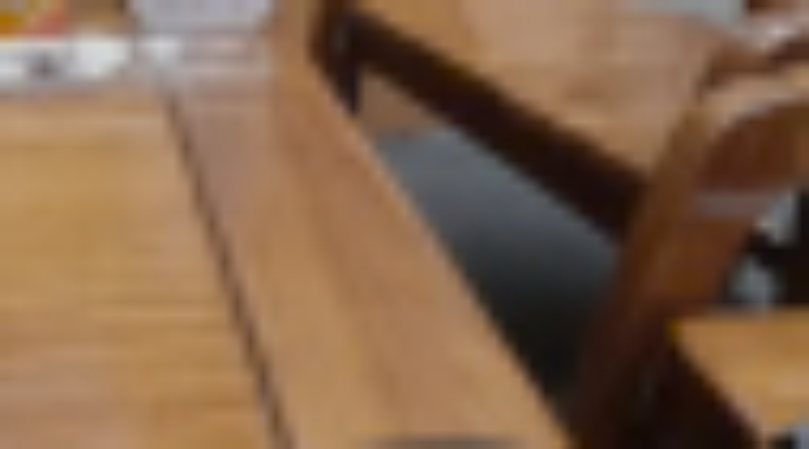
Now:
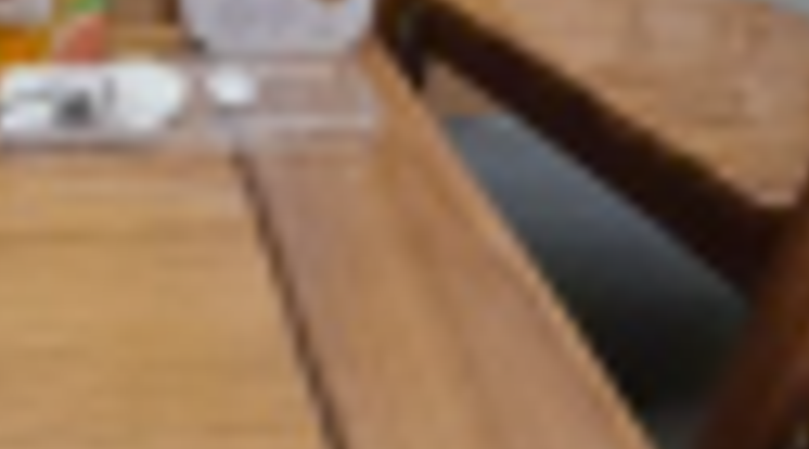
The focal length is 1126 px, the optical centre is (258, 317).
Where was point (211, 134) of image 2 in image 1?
[146, 83]
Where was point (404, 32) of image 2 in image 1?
[338, 45]
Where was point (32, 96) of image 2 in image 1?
[9, 58]
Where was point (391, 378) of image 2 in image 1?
[263, 221]
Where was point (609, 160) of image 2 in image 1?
[512, 144]
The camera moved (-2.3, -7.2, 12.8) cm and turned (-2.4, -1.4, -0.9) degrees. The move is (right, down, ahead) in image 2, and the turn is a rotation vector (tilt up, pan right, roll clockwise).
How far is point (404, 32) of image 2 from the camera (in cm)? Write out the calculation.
Same point in image 1: (338, 45)
Lens distortion: too large to triangulate
Estimated depth: about 117.8 cm
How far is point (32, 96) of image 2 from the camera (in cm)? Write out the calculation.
Same point in image 1: (9, 58)
Lens distortion: too large to triangulate
Estimated depth: about 42.9 cm
